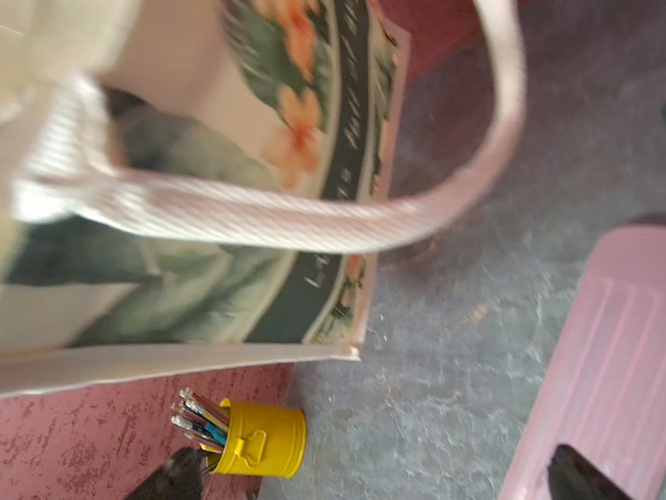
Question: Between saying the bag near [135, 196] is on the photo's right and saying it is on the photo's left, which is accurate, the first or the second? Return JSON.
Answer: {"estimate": "the second"}

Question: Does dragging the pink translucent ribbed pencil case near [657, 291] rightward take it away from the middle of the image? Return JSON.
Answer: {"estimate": "yes"}

